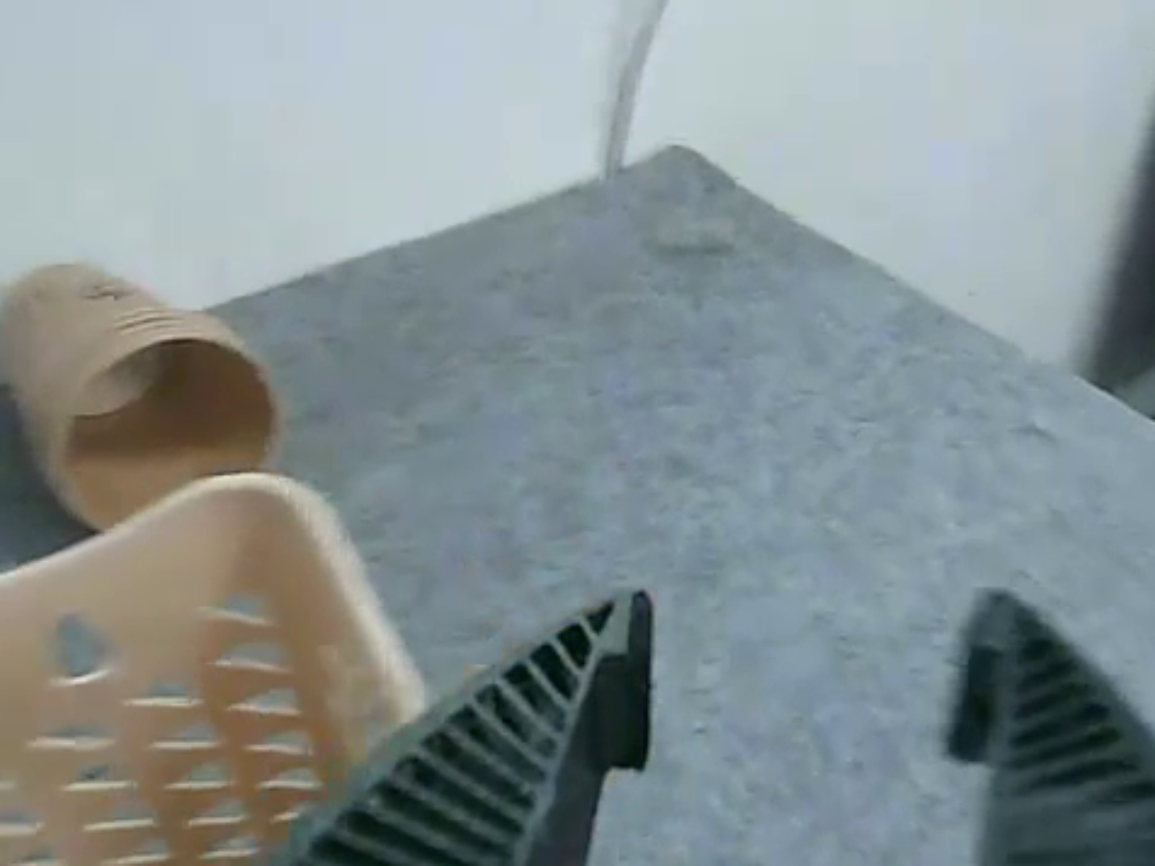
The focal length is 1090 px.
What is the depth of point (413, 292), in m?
0.528
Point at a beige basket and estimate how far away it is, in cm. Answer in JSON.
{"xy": [144, 697], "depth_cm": 21.3}
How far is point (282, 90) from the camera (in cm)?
48.1
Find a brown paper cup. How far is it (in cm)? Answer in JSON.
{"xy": [144, 399], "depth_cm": 45.1}
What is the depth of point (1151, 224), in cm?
122.3
